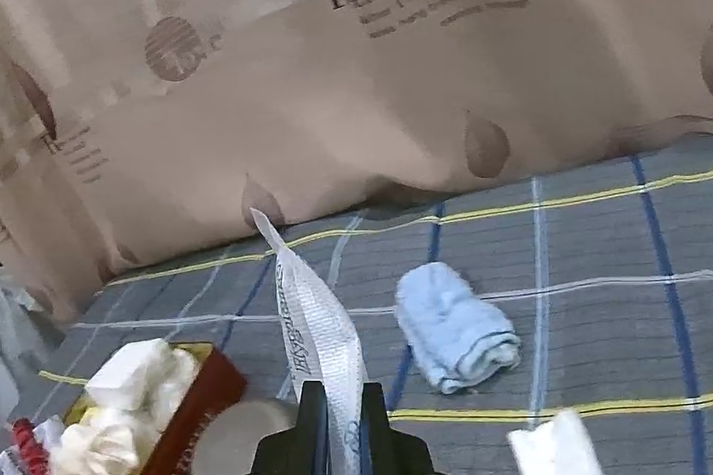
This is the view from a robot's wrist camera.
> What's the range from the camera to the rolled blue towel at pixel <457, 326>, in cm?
31 centimeters
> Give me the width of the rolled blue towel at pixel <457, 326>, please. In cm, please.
7 centimeters
